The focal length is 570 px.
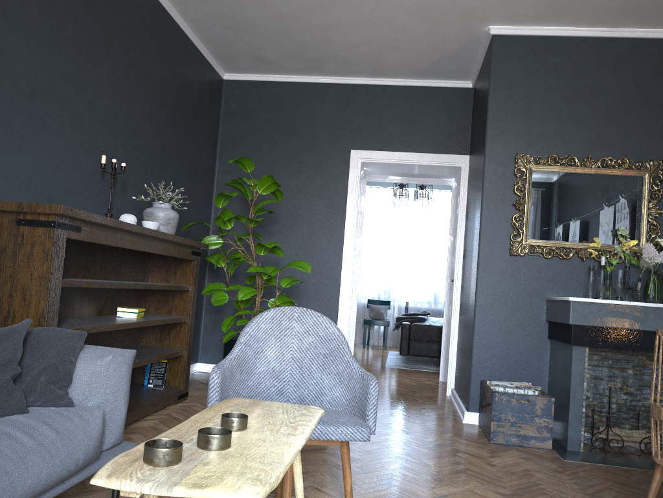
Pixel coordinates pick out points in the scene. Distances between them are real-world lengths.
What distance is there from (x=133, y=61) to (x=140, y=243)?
56.7 inches

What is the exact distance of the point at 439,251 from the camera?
995 cm

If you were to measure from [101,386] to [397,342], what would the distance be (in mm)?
8084

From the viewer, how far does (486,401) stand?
3.91 metres

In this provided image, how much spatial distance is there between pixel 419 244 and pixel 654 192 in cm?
588

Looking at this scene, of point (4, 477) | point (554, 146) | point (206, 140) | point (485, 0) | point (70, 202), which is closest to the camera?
point (4, 477)

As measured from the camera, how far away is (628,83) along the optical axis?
14.0 ft

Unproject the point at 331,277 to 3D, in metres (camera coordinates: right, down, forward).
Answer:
(0.00, 0.18, 5.59)

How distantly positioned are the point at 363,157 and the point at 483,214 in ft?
5.39

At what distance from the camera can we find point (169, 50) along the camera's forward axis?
453 cm

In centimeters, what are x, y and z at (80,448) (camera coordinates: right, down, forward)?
(-81, 61, 185)

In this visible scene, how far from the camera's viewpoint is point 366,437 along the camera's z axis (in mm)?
2102

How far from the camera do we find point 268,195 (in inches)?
225

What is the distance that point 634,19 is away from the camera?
4.13m

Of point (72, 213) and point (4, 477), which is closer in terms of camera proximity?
point (4, 477)

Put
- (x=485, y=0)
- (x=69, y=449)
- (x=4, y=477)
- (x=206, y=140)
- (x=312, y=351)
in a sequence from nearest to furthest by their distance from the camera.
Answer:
(x=4, y=477) < (x=69, y=449) < (x=312, y=351) < (x=485, y=0) < (x=206, y=140)

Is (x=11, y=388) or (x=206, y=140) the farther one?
(x=206, y=140)

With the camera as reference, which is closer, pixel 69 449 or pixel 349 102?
pixel 69 449

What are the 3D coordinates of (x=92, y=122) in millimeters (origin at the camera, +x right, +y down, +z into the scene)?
(-1465, -827, 3516)

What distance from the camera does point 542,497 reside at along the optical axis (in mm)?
2716

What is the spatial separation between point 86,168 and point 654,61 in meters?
4.07

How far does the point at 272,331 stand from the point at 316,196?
3.34 metres

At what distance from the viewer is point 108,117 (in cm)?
370
